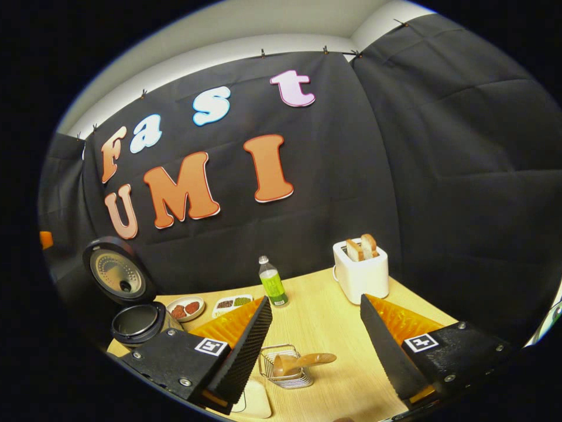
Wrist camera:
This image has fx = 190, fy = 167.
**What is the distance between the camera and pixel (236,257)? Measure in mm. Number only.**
821

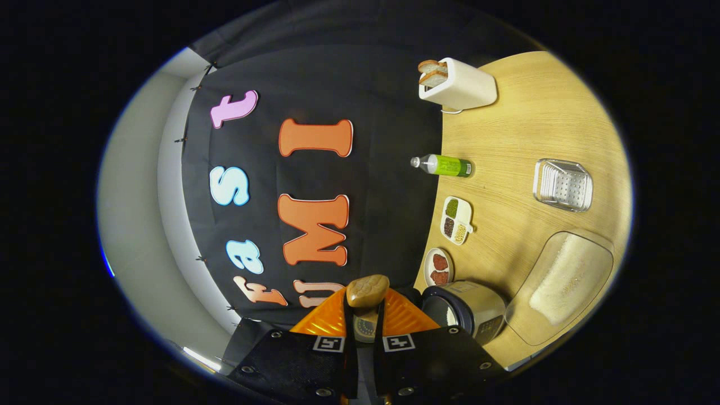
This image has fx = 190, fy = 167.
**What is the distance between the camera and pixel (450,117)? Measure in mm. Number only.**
581

